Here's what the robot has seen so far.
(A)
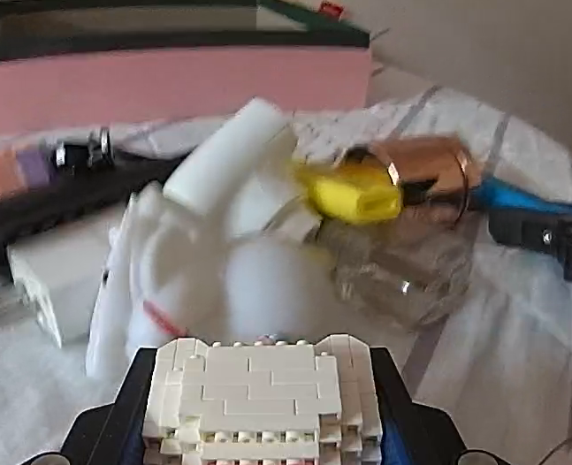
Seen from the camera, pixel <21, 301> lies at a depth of 17 cm.
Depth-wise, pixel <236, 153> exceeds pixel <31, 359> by 5 cm.
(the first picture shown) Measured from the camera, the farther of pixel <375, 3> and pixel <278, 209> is pixel <375, 3>.
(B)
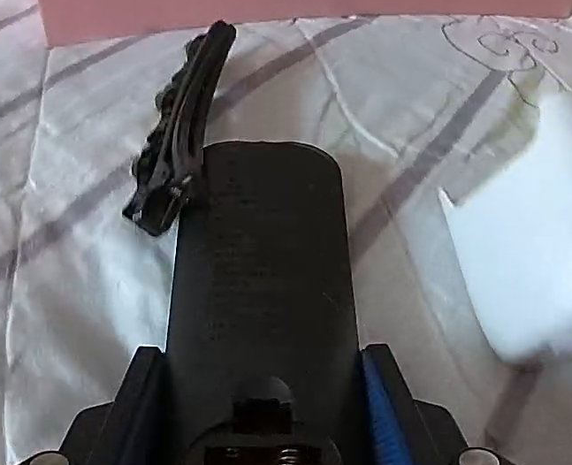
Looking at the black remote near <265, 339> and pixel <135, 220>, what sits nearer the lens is the black remote near <265, 339>.
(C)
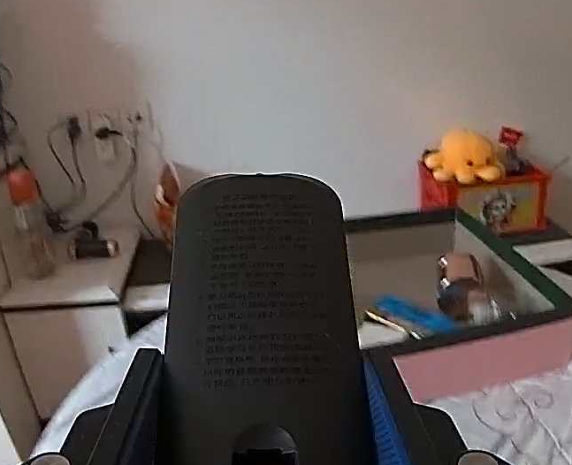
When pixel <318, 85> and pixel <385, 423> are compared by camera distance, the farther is pixel <318, 85>.
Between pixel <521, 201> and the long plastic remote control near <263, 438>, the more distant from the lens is pixel <521, 201>.
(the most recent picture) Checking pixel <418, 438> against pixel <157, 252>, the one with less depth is pixel <418, 438>.
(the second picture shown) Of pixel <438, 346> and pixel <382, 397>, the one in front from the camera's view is pixel <382, 397>.
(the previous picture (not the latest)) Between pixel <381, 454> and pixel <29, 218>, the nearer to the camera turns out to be pixel <381, 454>.
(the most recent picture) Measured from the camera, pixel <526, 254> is 129 cm away.
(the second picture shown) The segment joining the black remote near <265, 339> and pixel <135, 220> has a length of 5 cm.
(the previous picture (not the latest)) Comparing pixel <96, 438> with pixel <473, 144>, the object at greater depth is pixel <473, 144>.
